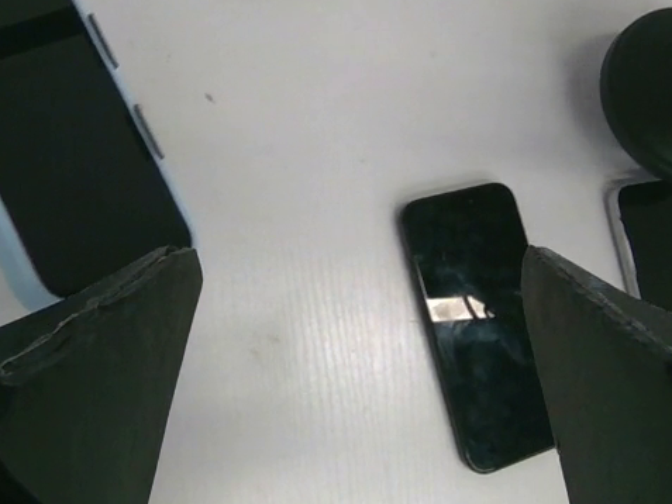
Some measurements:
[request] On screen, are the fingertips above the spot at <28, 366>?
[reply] Yes.
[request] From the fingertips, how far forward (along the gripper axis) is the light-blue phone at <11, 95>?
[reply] The light-blue phone at <11, 95> is 7.1 centimeters ahead.
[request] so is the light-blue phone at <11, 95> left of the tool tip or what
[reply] Yes
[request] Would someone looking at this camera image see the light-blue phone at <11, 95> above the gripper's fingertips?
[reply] Yes.
